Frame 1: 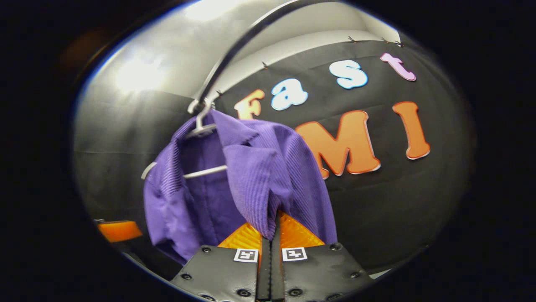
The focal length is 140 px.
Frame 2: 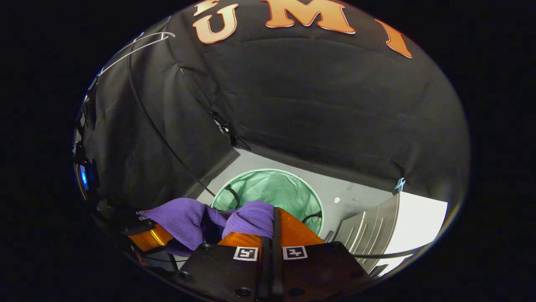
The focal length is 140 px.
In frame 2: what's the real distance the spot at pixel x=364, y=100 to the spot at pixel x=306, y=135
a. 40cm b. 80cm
a
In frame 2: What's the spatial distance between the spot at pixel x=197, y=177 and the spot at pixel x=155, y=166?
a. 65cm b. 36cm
b
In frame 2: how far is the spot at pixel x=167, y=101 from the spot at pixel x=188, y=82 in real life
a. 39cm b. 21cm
b
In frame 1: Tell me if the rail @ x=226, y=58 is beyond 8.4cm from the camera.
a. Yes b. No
a
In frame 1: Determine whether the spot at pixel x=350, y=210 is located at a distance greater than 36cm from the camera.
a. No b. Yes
b
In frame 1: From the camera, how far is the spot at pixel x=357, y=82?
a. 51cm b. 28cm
a
